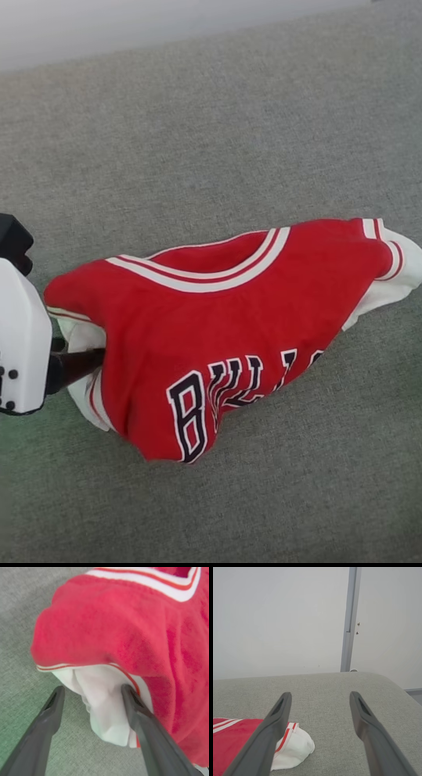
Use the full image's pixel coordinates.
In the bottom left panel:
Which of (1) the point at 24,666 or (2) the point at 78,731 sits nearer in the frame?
(1) the point at 24,666

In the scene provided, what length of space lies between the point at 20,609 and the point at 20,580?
0.068 ft

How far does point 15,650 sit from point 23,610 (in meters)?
0.03

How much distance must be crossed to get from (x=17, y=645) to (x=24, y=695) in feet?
0.12

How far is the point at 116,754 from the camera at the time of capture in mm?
145

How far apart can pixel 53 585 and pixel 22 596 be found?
0.080 ft

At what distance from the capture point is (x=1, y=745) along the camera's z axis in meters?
0.09

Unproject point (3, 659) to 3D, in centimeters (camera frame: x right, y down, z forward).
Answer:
(-6.8, -0.8, 9.1)

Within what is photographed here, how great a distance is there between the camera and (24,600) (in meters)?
0.10

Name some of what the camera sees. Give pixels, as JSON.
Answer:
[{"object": "red garment", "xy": [127, 634]}, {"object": "white cuff", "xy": [107, 712]}]

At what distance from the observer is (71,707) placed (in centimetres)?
11.4

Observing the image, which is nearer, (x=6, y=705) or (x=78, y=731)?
(x=6, y=705)

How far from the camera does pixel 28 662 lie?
9.8 centimetres

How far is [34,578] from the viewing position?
0.10 metres

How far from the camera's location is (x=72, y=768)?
122mm

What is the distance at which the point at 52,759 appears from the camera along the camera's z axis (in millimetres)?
112

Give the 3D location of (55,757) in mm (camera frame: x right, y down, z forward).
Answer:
(-40, 69, 113)
